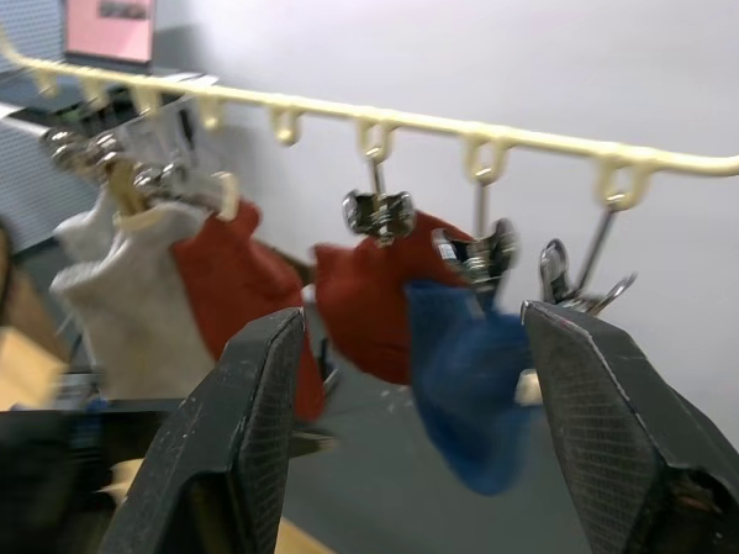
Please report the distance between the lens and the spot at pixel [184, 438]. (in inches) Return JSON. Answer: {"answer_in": 2.6}
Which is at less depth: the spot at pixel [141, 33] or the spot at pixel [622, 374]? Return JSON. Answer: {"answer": "spot at pixel [622, 374]"}
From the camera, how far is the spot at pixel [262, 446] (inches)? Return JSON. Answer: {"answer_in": 2.8}
